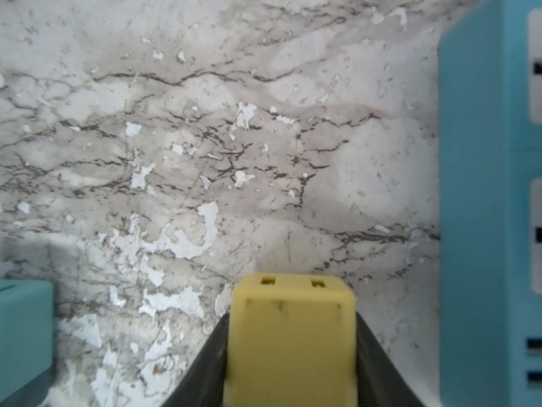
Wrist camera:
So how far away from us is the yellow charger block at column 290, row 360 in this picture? 7.1 cm.
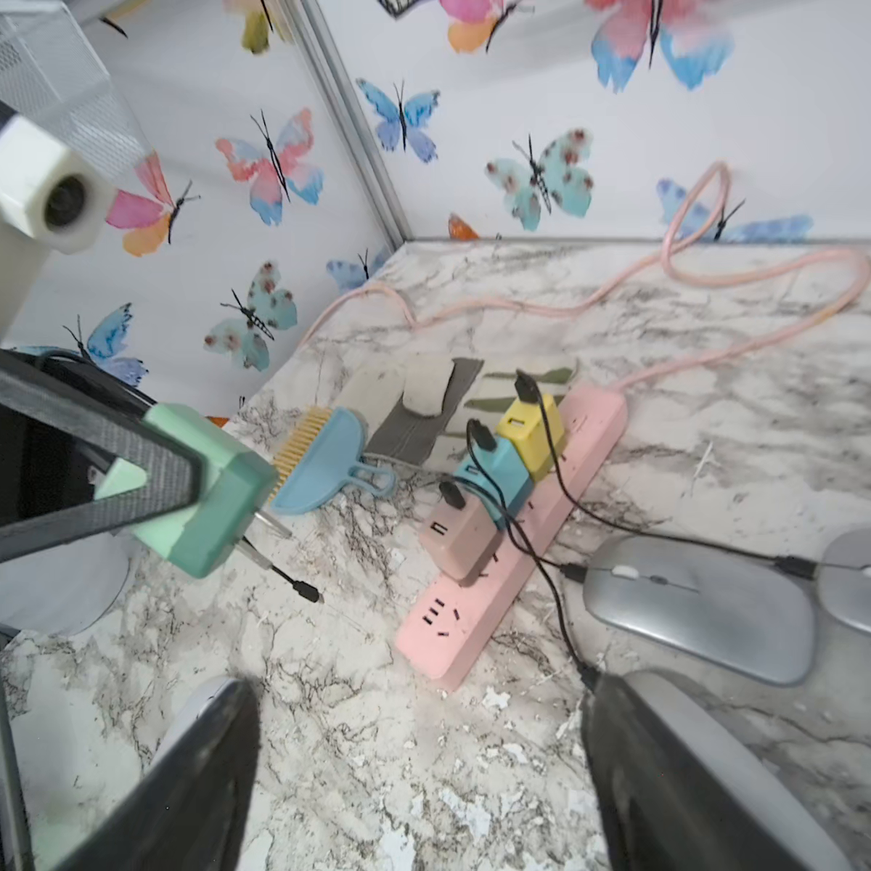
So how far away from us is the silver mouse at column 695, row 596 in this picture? 25.9 cm.
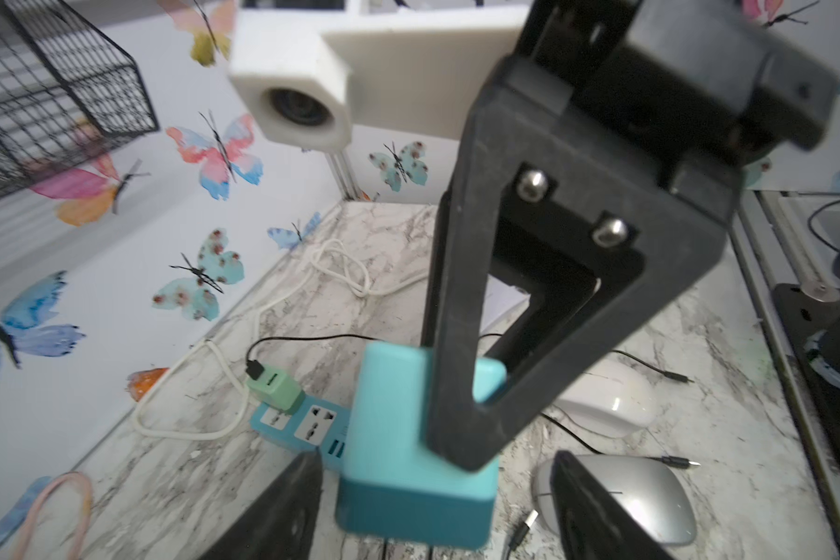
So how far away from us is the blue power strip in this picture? 31.8 cm.
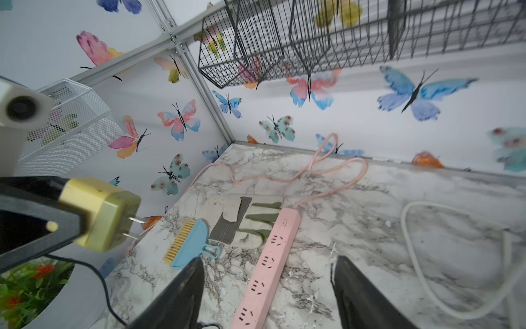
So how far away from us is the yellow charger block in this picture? 13.3 cm.
